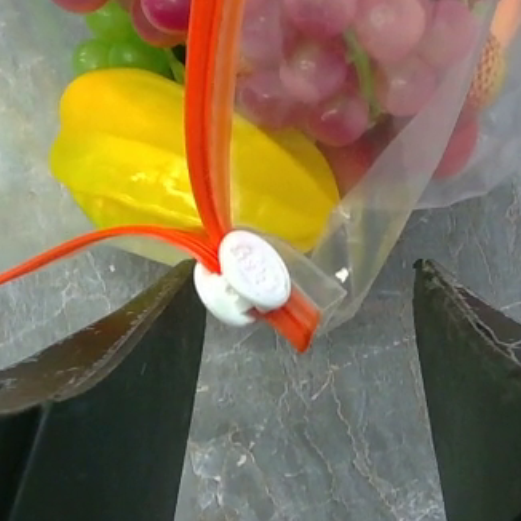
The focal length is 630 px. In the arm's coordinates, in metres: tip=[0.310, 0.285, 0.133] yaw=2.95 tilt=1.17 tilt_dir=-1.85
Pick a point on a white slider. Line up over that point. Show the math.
White slider: pixel (253, 275)
Spot straight below the gripper: (249, 313)
Error right in the picture ≈ -0.017 m
Error up in the picture ≈ -0.006 m (measured in the arm's xy plane; from this camera angle, the point appears above the landing spot)
Picture right, in the arm's axes = (cos(yaw), sin(yaw)) = (cos(2.95), sin(2.95)) = (-0.982, 0.190)
Picture up, in the arm's axes = (-sin(yaw), cos(yaw)) = (-0.190, -0.982)
Move = error right · picture right + error up · picture up = -0.017 · (-0.982, 0.190) + (-0.006) · (-0.190, -0.982) = (0.018, 0.003) m
Goal = tip + move = (0.310, 0.285) + (0.018, 0.003) = (0.328, 0.288) m
Distance to move = √(0.018² + 0.003²) = 0.018 m
Lined up already (within 0.02 m)? 0.018 < 0.02, so yes
